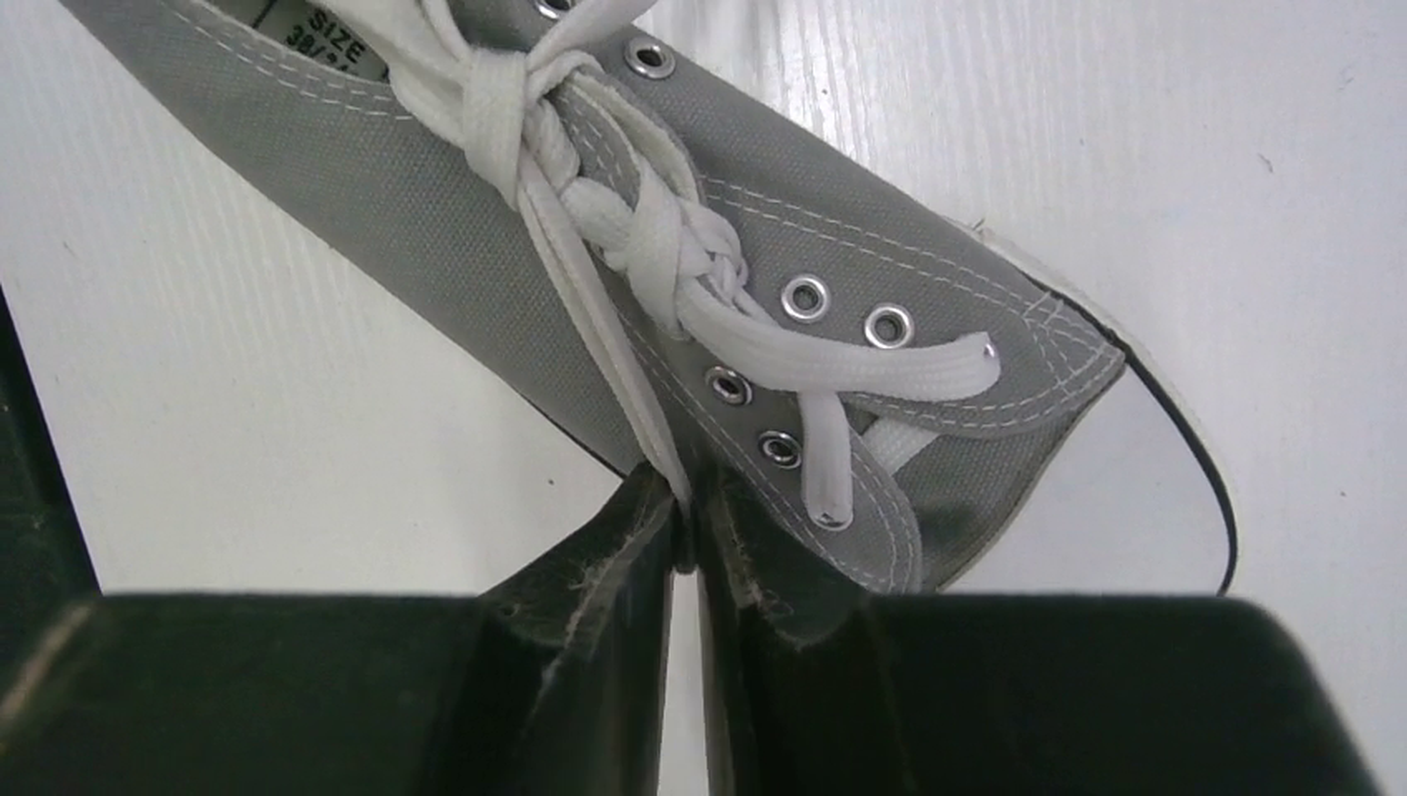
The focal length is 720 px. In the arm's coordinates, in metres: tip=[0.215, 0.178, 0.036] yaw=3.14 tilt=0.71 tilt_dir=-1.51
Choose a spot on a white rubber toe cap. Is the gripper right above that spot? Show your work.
White rubber toe cap: pixel (1115, 529)
Going straight down, the gripper lands at: (685, 482)
Error right in the image ≈ 0.105 m
Error up in the image ≈ -0.019 m
Image right, in the arm's axes = (cos(yaw), sin(yaw)) = (cos(3.14), sin(3.14)) = (-1.000, 0.002)
Image up, in the arm's axes = (-sin(yaw), cos(yaw)) = (-0.002, -1.000)
Move = error right · image right + error up · image up = 0.105 · (-1.000, 0.002) + (-0.019) · (-0.002, -1.000) = (-0.105, 0.019) m
Goal = tip + move = (0.215, 0.178) + (-0.105, 0.019) = (0.110, 0.197) m
Distance to move = √((-0.105)² + 0.019²) = 0.107 m
Lined up (within 0.02 m)? 0.107 ≥ 0.02, so no
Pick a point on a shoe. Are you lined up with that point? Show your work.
Shoe: pixel (745, 319)
Going straight down, the gripper lands at: (685, 482)
Error right in the image ≈ 0.011 m
Error up in the image ≈ 0.037 m
Image right, in the arm's axes = (cos(yaw), sin(yaw)) = (cos(3.14), sin(3.14)) = (-1.000, 0.002)
Image up, in the arm's axes = (-sin(yaw), cos(yaw)) = (-0.002, -1.000)
Move = error right · image right + error up · image up = 0.011 · (-1.000, 0.002) + 0.037 · (-0.002, -1.000) = (-0.011, -0.037) m
Goal = tip + move = (0.215, 0.178) + (-0.011, -0.037) = (0.204, 0.141) m
Distance to move = √((-0.011)² + (-0.037)²) = 0.039 m
Lined up (within 0.02 m)? 0.039 ≥ 0.02, so no
